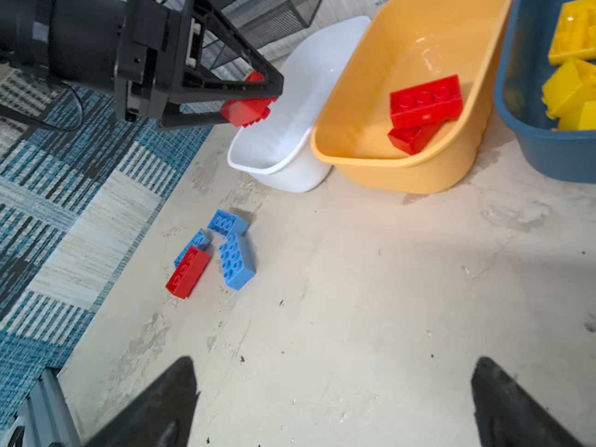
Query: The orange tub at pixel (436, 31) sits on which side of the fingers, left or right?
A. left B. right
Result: B
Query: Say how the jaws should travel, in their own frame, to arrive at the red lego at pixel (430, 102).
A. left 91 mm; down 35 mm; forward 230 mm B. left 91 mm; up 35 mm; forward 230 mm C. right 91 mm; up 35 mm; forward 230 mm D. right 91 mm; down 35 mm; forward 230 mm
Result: C
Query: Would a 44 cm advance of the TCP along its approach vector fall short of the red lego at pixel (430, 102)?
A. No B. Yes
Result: A
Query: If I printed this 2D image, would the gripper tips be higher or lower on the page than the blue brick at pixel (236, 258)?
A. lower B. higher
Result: A
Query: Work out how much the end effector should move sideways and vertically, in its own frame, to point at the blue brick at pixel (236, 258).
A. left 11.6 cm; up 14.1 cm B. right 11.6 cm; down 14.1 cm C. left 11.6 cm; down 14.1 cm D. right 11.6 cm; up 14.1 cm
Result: C
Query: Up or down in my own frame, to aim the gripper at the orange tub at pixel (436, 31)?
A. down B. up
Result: B
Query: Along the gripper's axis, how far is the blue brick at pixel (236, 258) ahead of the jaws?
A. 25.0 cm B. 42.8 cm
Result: A
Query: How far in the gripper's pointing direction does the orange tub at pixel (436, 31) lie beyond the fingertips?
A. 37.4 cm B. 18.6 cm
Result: A
